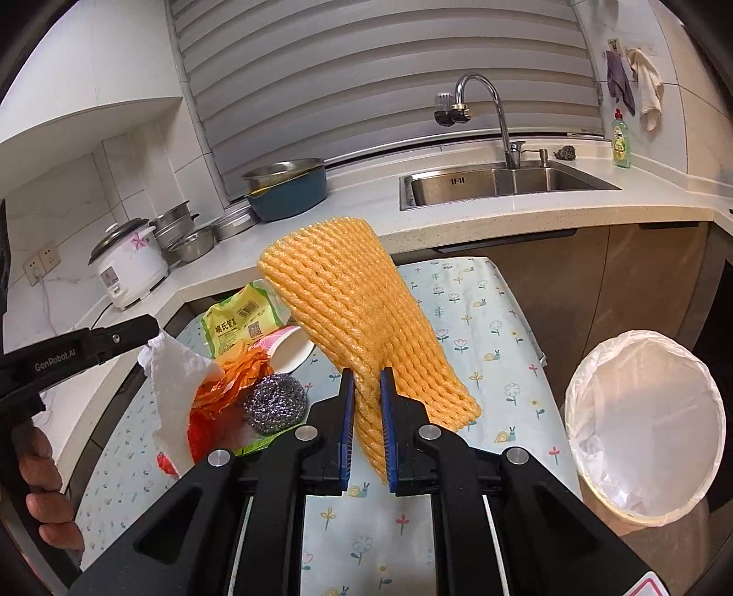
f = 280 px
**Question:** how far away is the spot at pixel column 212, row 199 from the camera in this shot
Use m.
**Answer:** Its depth is about 1.039 m.

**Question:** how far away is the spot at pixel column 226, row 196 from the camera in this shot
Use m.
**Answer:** Its depth is about 1.072 m.

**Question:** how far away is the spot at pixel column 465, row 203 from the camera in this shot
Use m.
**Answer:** Its depth is about 0.519 m.

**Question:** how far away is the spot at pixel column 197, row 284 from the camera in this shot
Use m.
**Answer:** Its depth is about 0.583 m.

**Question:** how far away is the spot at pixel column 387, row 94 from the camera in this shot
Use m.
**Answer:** Its depth is about 0.795 m.

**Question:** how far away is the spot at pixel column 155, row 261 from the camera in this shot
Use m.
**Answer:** Its depth is about 0.690 m.

